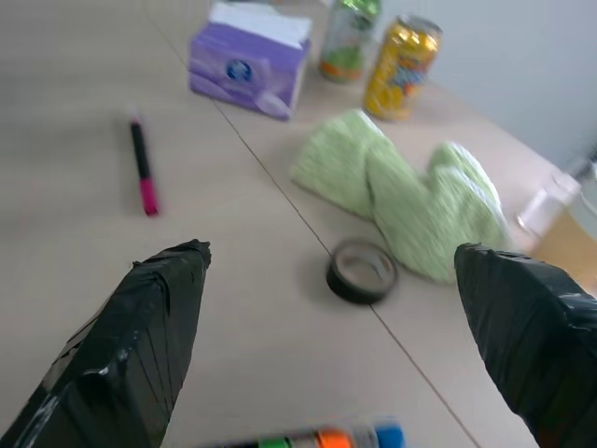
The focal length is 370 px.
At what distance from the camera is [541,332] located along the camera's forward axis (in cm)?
6.5

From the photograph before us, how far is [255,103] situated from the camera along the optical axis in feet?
1.307

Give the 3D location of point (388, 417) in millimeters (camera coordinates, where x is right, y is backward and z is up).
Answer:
(54, -211, -112)

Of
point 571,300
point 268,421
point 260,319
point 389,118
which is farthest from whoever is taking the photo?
point 389,118

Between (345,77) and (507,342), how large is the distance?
490mm

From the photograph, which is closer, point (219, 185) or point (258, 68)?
point (219, 185)

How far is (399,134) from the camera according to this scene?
0.447 metres

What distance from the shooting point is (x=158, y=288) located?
70 mm

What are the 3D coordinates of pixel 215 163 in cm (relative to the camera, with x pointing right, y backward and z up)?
(-7.3, -33.9, 5.6)

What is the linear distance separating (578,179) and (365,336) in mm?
205

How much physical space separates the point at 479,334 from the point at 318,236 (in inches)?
8.58

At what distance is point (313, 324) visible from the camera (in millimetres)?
244

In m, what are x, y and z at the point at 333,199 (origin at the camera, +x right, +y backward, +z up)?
(0.034, -0.326, 0.022)

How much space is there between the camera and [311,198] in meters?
0.333

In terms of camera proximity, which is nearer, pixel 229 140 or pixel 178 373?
pixel 178 373

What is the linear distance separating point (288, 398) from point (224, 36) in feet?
1.147

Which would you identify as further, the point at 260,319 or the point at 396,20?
the point at 396,20

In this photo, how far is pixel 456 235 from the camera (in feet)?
0.950

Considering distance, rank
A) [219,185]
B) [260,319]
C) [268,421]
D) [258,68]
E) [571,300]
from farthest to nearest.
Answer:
1. [258,68]
2. [219,185]
3. [260,319]
4. [268,421]
5. [571,300]

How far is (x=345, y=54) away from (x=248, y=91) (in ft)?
0.558

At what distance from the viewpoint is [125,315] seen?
0.063 m

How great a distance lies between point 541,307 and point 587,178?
0.272 metres

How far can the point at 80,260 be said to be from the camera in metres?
0.241
